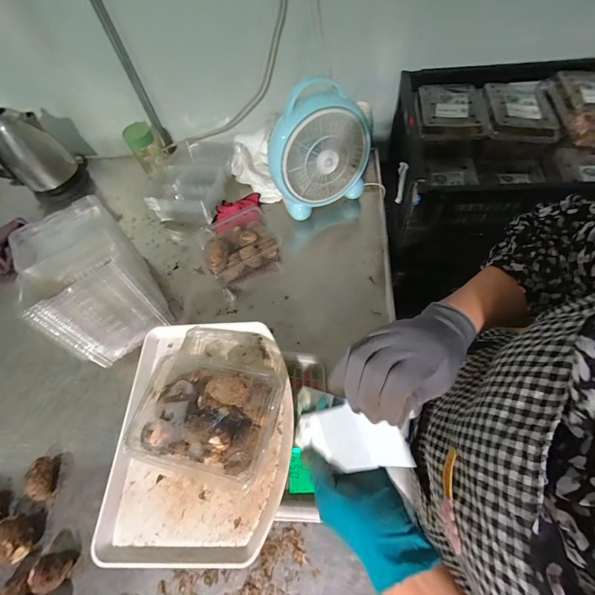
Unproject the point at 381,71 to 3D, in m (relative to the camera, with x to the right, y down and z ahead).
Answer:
(0.191, -0.514, 0.711)

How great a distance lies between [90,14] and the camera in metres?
0.605

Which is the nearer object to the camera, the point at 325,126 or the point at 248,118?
the point at 325,126

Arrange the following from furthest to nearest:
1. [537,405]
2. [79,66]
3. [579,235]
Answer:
1. [79,66]
2. [579,235]
3. [537,405]

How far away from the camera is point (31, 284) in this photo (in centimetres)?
53.2

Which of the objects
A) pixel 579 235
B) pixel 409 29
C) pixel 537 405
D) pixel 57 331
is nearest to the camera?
pixel 537 405

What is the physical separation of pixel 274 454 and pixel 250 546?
9.6cm

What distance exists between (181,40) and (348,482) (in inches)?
34.76

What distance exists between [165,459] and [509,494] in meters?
0.342

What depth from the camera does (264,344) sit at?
48.1 cm

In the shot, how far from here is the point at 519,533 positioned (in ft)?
0.629

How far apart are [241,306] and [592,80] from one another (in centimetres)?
81.5

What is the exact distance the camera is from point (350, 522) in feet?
0.932

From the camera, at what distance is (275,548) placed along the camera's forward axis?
0.445 metres

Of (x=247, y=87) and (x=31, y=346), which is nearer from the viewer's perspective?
(x=31, y=346)

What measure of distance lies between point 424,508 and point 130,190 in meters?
0.960

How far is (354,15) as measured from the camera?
1.949 ft

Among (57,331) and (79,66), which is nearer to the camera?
(57,331)

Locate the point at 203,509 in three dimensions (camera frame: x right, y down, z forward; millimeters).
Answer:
(-114, 257, 379)

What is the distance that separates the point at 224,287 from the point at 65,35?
619mm

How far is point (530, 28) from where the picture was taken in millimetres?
596

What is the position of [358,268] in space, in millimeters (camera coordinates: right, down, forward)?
(131, -62, 674)

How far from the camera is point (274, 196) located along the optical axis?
0.775 metres
